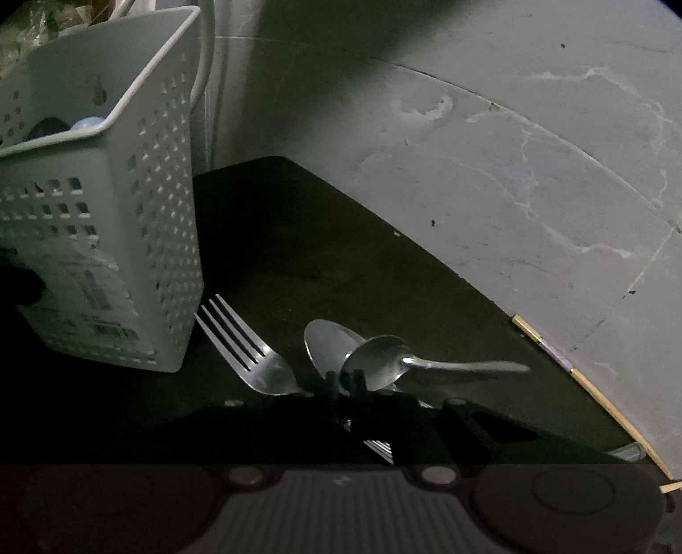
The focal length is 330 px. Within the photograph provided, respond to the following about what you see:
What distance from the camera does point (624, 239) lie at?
158 mm

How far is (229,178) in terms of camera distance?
0.32m

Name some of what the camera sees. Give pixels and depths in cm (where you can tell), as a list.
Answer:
- fork [245,352]: 19.3 cm
- dark mat [320,240]: 27.0 cm
- large spoon [327,347]
- smaller spoon [382,360]
- caddy [99,179]

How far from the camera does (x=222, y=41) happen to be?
14.21 inches

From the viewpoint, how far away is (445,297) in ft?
0.81

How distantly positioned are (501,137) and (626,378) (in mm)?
215

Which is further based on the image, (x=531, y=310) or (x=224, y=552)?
(x=531, y=310)

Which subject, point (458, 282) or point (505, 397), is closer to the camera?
point (505, 397)

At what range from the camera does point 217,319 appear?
0.21 metres

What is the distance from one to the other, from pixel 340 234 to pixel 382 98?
12.6 cm

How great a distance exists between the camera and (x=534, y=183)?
196 millimetres

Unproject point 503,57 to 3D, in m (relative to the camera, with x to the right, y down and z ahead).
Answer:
(0.106, -0.151, 0.165)

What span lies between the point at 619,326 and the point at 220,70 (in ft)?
1.86

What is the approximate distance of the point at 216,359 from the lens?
0.19 meters

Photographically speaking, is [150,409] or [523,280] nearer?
[150,409]

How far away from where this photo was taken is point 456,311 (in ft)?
0.79

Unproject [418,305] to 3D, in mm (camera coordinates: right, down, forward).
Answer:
(57, 21, 238)

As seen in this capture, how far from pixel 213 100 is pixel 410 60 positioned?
0.37 meters
